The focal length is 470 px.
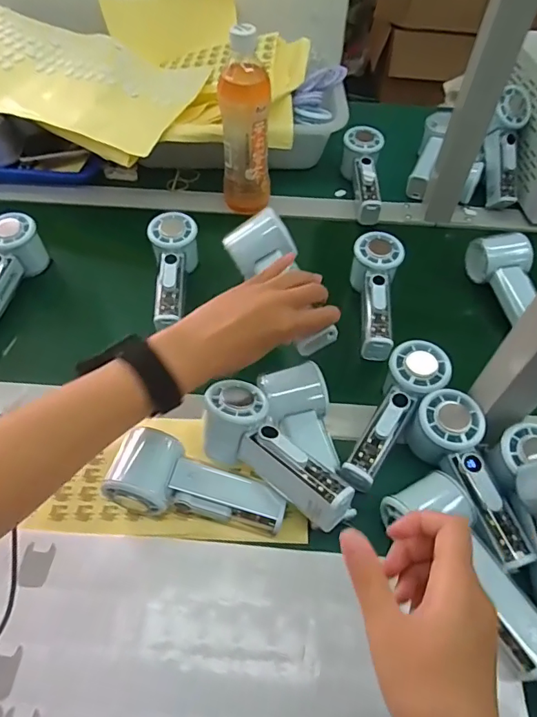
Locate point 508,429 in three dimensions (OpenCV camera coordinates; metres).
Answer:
(0.213, 0.063, 0.418)

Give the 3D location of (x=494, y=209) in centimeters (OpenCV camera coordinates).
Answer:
(32.9, -21.6, 68.5)

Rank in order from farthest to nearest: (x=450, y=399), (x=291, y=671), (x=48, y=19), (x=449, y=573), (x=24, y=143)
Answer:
1. (x=48, y=19)
2. (x=24, y=143)
3. (x=450, y=399)
4. (x=291, y=671)
5. (x=449, y=573)

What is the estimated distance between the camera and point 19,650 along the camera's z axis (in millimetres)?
355

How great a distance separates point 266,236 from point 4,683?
0.420 meters

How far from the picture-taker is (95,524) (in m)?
0.415

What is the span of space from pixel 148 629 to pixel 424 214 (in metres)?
0.593

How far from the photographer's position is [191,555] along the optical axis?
388 millimetres

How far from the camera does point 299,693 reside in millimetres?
348

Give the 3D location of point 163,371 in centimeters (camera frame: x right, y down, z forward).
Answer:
(-8.0, 1.0, 36.0)

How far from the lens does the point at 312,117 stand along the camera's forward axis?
27.37 inches

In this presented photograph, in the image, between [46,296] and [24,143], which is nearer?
[46,296]

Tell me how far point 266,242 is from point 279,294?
0.327 ft

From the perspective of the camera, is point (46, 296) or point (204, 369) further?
point (46, 296)

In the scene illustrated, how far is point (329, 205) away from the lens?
682 millimetres

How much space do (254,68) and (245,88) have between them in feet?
0.075

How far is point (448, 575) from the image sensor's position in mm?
254

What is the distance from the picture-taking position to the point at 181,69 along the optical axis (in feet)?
2.337

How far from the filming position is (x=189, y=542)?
1.297ft

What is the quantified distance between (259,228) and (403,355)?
188 millimetres

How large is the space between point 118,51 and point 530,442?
2.412 feet

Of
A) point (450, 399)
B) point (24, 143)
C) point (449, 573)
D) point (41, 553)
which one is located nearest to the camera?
point (449, 573)

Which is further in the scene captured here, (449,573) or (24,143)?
(24,143)
